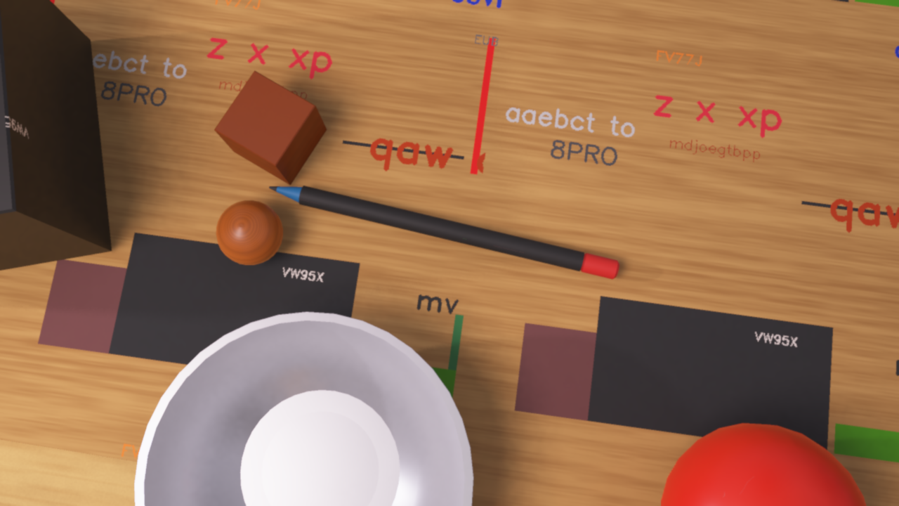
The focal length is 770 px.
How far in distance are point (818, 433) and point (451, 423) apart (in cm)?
15.1

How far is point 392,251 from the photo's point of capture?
31.9 cm

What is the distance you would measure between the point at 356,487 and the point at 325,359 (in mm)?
51

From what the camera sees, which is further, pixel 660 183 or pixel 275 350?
pixel 660 183

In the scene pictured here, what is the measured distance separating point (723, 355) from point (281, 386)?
0.178 metres

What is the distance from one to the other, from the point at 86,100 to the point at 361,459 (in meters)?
0.187

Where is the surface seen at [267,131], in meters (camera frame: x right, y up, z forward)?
(-0.071, 0.047, 0.299)

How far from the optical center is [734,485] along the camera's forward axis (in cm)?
24.8

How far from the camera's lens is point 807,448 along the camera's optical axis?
0.841ft

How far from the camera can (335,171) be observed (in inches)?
12.81

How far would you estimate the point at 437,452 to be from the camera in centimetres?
28.6

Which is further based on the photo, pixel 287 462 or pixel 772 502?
pixel 287 462

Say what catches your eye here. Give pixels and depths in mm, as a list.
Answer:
- pen (451,230): 313 mm
- cube (272,127): 299 mm

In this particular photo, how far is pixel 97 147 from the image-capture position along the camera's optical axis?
0.323m

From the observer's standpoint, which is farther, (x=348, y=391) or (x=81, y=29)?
(x=81, y=29)

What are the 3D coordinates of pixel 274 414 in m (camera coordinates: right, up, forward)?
(-0.069, -0.064, 0.303)

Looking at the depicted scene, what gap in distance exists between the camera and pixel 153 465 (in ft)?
0.889

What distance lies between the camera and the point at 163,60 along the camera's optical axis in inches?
13.17
